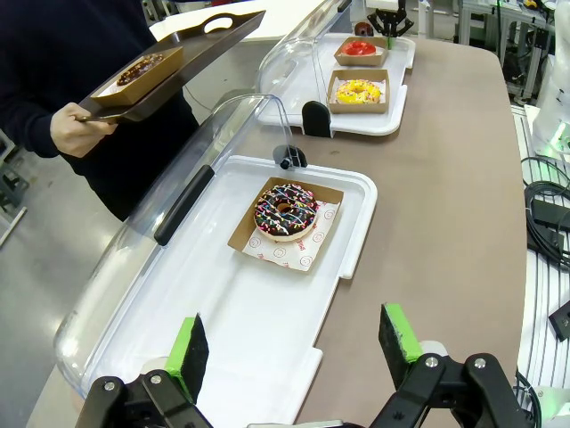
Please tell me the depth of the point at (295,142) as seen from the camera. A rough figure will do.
62 centimeters.
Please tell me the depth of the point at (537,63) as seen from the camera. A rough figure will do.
150 centimeters.
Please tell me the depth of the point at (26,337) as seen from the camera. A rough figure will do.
151 centimeters.
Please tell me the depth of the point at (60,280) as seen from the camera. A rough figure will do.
173 centimeters.
